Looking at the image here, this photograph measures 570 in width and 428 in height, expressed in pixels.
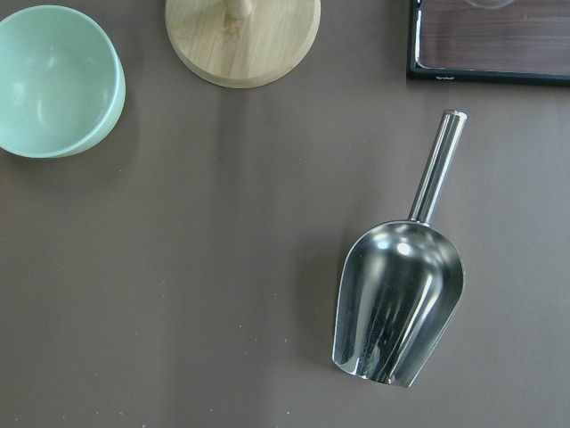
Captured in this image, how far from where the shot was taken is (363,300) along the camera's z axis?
0.36 m

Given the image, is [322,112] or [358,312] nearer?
[358,312]

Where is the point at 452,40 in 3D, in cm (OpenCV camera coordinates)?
(15.6, -16.0, 38.4)

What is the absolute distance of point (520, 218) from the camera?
37.1 cm

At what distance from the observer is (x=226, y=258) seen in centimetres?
38.5

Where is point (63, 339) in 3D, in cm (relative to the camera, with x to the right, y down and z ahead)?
(-21.0, 11.9, 38.8)

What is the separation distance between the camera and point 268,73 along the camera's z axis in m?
0.39

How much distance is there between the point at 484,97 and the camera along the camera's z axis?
38.2cm

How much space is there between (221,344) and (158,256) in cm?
10.1

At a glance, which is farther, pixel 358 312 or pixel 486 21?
pixel 486 21

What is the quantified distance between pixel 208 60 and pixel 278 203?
15.1 cm

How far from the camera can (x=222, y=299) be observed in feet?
1.25

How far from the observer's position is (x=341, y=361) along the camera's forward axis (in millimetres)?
359

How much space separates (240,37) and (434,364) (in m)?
0.35

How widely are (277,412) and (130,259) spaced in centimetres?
19.6

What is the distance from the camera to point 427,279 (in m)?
0.35

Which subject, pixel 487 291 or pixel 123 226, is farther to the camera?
pixel 123 226

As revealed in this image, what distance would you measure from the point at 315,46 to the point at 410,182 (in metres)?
0.16

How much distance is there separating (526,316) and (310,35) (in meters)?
0.32

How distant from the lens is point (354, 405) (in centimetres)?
36.8

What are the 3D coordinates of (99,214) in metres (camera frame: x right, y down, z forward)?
(-0.179, 0.002, 0.395)
